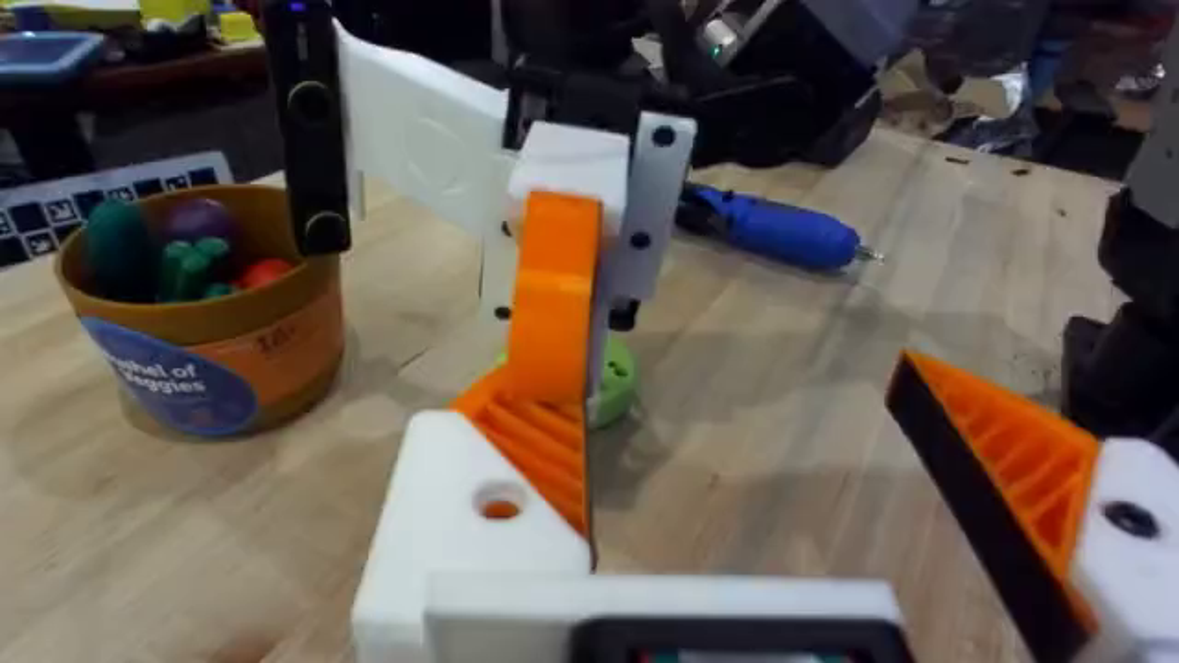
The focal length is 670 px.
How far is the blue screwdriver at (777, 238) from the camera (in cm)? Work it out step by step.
Actual size ≈ 4.6 cm
Edge pixels: (773, 258), (786, 204)
Size in the image = √((786 - 773)² + (258 - 204)²) = 56 px
Distance from the camera = focal length · actual size / size in the image = 670 · 4.6 / 56 = 55.0 cm
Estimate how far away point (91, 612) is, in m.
0.298
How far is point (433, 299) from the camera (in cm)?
51.2
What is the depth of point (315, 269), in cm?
36.0
